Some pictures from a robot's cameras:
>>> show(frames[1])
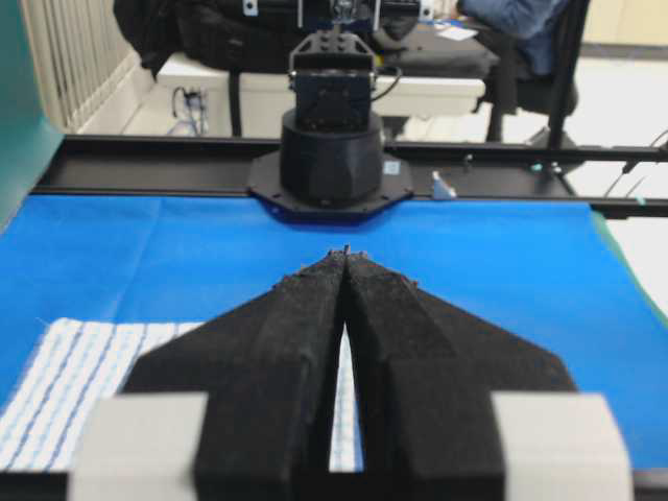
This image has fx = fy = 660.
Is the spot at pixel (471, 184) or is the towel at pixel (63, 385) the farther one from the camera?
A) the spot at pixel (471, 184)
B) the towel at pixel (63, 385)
A
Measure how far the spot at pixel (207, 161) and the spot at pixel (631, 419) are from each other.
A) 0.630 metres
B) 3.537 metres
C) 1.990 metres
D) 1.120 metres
A
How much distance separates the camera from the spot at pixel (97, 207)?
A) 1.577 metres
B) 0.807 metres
B
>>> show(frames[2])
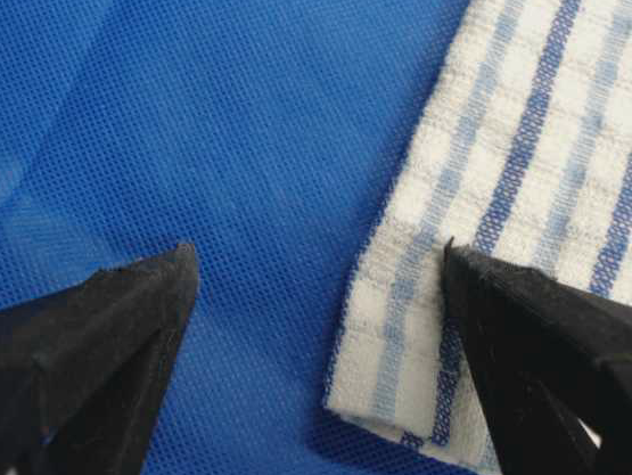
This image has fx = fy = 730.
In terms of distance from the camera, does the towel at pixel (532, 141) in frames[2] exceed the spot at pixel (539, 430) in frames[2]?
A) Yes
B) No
A
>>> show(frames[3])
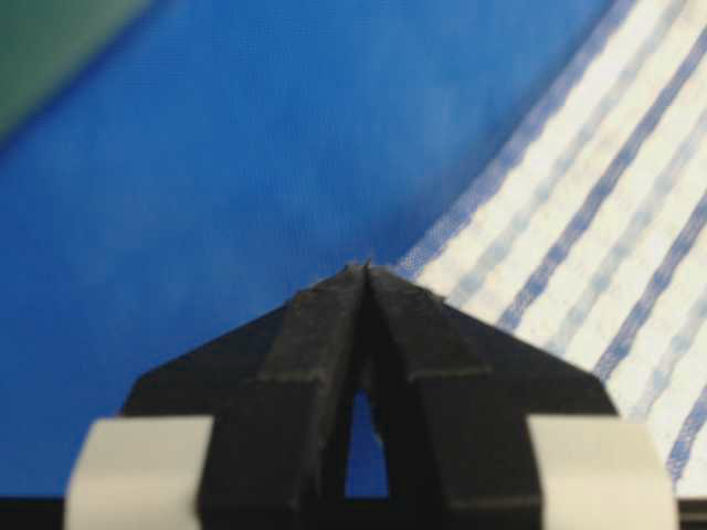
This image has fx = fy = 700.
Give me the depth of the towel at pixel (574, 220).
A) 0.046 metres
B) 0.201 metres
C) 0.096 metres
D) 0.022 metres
B
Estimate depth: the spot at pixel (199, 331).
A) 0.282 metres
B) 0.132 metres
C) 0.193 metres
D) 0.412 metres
C
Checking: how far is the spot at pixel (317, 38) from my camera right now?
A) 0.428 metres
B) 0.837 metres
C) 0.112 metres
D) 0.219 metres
D
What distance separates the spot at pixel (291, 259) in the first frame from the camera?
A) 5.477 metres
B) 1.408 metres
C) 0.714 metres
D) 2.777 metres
C
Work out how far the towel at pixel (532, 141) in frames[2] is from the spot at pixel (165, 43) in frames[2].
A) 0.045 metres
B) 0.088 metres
B
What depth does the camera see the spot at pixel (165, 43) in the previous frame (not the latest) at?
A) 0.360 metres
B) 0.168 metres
B
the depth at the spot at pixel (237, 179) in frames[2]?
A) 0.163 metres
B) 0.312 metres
A
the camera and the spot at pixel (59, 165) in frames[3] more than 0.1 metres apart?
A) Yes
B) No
A
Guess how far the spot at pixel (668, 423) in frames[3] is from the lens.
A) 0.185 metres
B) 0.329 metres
A
